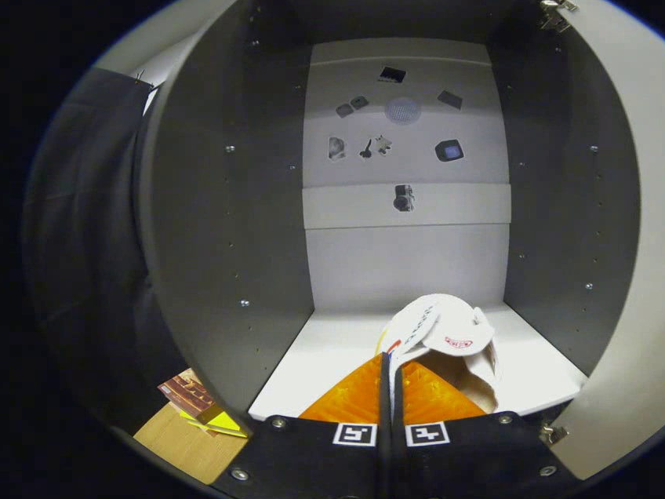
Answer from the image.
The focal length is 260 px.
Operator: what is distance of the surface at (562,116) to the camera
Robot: 158 millimeters
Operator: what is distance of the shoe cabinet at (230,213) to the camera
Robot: 221 millimeters
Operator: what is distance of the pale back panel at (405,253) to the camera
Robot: 398 millimeters
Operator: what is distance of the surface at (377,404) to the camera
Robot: 90 millimeters
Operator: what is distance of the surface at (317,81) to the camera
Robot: 364 millimeters
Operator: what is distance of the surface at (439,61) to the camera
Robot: 310 millimeters
